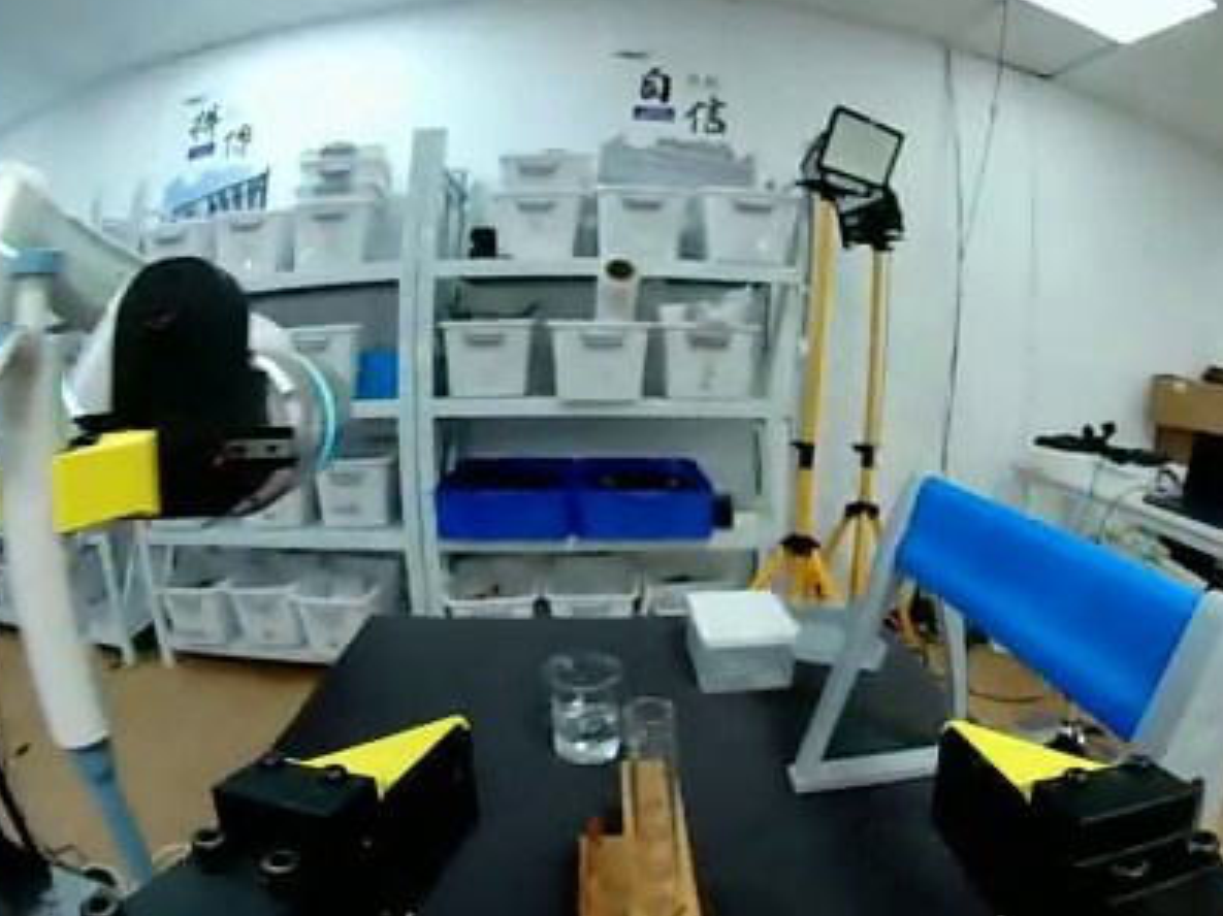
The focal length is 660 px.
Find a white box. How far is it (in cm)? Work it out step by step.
Pixel: (596, 351)
Endpoints: (555, 360), (645, 360)
Size in the image = 645 - 555 = 90 px
Physical size ≈ 25.7 cm
Depth = focal length · physical size / size in the image = 660 · 25.7 / 90 = 188.5 cm
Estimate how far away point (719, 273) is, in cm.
187.2
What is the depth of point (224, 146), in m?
1.89
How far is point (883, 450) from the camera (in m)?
2.63
